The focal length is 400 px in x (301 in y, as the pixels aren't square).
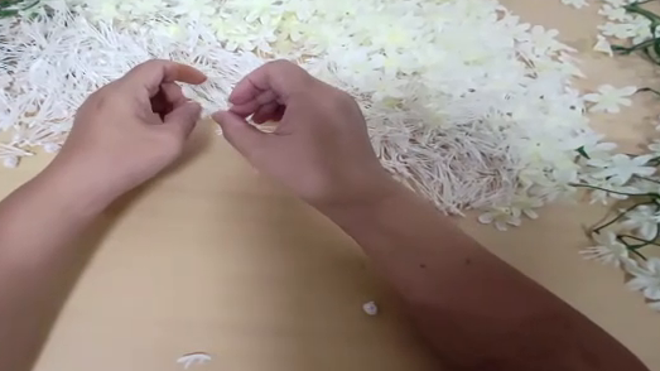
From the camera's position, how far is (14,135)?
0.221 m

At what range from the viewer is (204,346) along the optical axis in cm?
22.7

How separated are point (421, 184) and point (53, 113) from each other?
0.898 ft

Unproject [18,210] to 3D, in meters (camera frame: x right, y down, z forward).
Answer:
(-0.146, 0.016, 0.161)

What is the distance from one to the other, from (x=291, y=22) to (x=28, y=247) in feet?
0.979

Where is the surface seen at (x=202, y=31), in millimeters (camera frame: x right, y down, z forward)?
(-95, -157, 282)

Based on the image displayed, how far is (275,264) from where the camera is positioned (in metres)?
0.261

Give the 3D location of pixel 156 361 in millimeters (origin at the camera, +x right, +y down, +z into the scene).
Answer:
(-97, 132, 216)

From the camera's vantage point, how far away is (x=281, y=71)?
0.658 ft

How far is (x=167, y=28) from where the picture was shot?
27.4 centimetres

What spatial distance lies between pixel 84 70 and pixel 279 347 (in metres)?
0.278

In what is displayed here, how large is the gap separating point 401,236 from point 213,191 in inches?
4.96

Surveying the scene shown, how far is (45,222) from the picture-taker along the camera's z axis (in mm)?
164

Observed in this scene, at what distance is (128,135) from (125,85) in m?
0.037

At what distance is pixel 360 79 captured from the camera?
31.6cm

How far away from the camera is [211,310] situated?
236 mm

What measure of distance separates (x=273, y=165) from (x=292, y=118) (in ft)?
0.108

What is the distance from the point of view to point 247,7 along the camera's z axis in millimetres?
299
